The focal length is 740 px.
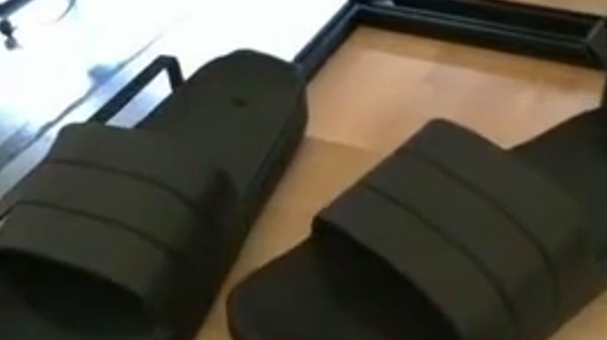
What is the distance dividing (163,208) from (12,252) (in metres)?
0.067

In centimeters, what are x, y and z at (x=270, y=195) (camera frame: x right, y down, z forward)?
(-1.7, 1.4, 38.0)

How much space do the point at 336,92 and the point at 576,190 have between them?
410 mm

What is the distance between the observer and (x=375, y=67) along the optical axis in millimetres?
769

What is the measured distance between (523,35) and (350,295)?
1.856 feet

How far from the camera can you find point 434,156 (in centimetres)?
30.1

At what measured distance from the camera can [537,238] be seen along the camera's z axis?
27.5cm

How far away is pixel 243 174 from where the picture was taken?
358 mm

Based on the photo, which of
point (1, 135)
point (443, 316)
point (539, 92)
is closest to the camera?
point (443, 316)

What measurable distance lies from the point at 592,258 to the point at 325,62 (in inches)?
20.38

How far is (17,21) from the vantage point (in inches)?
114.60

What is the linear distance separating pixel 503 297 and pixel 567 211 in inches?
1.74

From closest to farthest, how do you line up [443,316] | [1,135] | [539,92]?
[443,316] → [539,92] → [1,135]

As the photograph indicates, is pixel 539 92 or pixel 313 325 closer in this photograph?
pixel 313 325

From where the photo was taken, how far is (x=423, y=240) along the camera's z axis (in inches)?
10.73

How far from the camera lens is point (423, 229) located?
27.6 cm

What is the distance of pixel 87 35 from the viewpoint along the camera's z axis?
9.228 ft

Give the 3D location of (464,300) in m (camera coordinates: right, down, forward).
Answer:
(0.057, 0.046, 0.259)

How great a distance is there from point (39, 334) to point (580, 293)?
0.220m

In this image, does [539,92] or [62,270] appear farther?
[539,92]

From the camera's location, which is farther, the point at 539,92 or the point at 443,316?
the point at 539,92

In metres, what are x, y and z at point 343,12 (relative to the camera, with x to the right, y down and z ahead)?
(0.042, -0.165, 0.814)

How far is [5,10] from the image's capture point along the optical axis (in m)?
2.930
